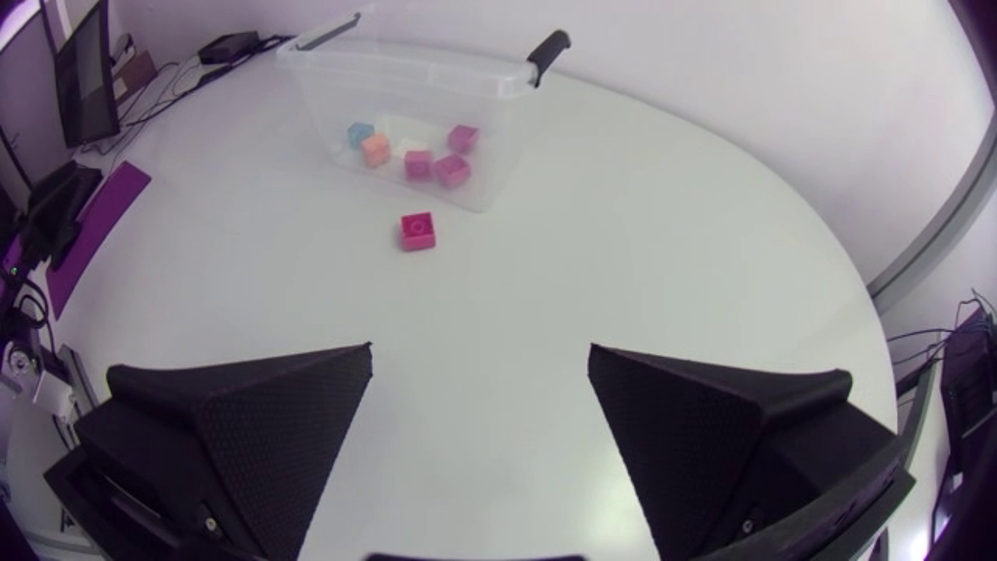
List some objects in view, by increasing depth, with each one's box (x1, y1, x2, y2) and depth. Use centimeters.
clear plastic bin: [277, 2, 570, 212], 29.2 cm
pink block: [447, 125, 480, 154], 30.8 cm
pink block: [433, 154, 470, 189], 35.2 cm
pink block: [400, 212, 436, 251], 35.6 cm
blue block: [347, 123, 375, 150], 35.8 cm
pink block: [405, 151, 433, 181], 36.7 cm
pink block: [361, 134, 391, 168], 37.6 cm
black power adapter: [198, 31, 260, 65], 66.9 cm

